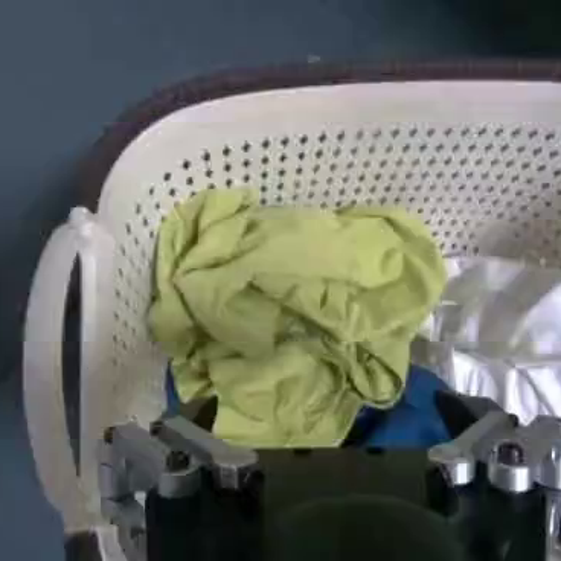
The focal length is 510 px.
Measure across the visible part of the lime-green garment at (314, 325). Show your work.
Real size ≈ 17.8 cm
Edges: (153, 305), (410, 338)
Size in pixels = √((410 - 153)² + (338 - 305)²) = 259 px
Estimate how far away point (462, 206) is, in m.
0.403
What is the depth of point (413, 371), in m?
0.367
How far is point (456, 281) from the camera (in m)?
0.419
